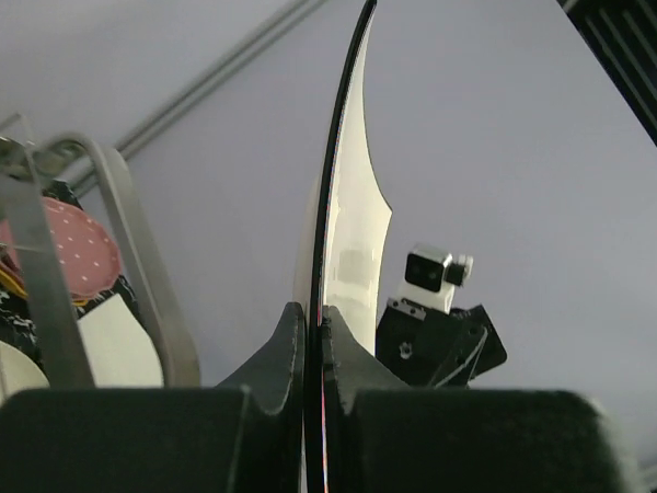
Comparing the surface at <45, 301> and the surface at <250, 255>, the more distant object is the surface at <250, 255>.
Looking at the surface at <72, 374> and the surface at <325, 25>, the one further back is the surface at <325, 25>.
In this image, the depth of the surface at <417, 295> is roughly 45 cm.
